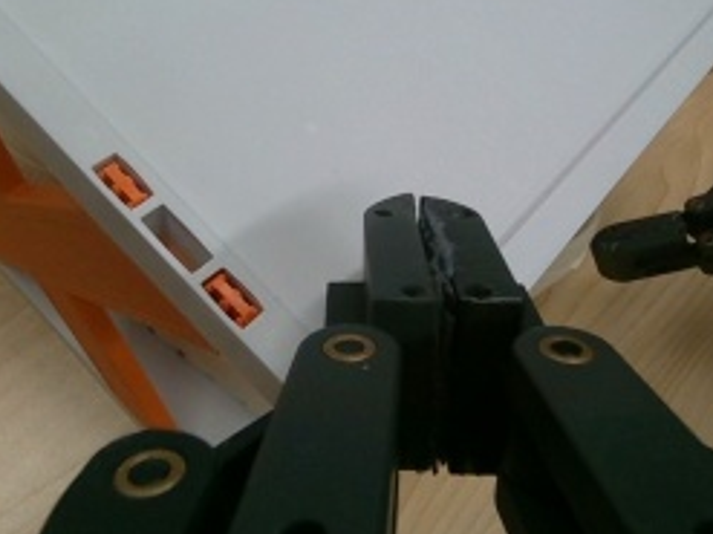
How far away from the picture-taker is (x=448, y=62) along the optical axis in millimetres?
137

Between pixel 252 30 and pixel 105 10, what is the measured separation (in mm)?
28

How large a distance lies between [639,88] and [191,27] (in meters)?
0.108

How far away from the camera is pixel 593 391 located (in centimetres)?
6.6

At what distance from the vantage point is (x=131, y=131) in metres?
0.108

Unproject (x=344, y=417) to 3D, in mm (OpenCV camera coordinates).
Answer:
(-1, 15, 62)

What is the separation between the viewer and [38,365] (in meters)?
0.246

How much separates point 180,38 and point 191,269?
4.7cm

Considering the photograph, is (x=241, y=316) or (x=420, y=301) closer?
(x=420, y=301)

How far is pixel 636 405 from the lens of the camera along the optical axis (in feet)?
0.209

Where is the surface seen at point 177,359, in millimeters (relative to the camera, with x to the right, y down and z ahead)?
(-72, 37, 252)

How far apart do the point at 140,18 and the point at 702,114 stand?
0.432m

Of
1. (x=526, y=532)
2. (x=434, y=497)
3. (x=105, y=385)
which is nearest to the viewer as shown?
(x=526, y=532)

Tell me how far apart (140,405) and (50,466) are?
0.161 feet

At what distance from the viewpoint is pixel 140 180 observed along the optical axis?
103 millimetres

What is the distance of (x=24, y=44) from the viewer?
0.347 ft

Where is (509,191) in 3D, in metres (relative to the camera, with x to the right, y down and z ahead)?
(0.032, -0.016, 0.129)

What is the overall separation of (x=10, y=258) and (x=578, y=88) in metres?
0.185

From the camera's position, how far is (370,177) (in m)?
0.120

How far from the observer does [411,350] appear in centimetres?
7.9

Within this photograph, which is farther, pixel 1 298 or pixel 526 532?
pixel 1 298

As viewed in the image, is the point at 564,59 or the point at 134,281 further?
the point at 564,59

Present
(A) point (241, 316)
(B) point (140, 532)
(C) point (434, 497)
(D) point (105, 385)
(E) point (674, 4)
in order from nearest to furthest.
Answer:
(B) point (140, 532)
(A) point (241, 316)
(E) point (674, 4)
(D) point (105, 385)
(C) point (434, 497)
